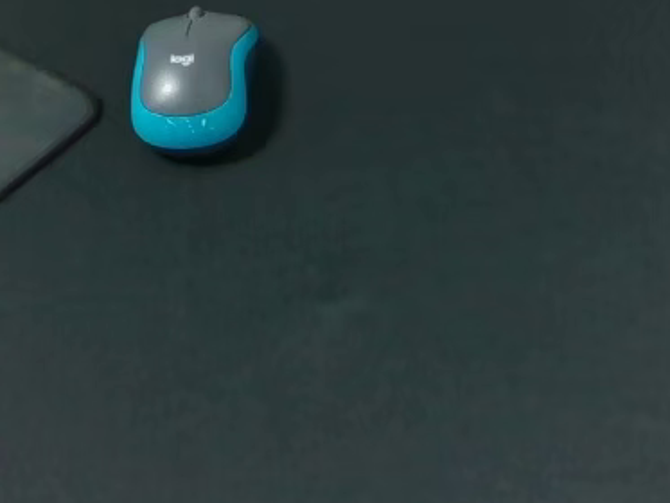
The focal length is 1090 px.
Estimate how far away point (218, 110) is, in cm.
49.3
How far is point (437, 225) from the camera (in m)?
0.468
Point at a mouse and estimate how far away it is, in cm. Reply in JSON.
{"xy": [191, 76], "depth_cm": 49.6}
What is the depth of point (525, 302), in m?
0.436
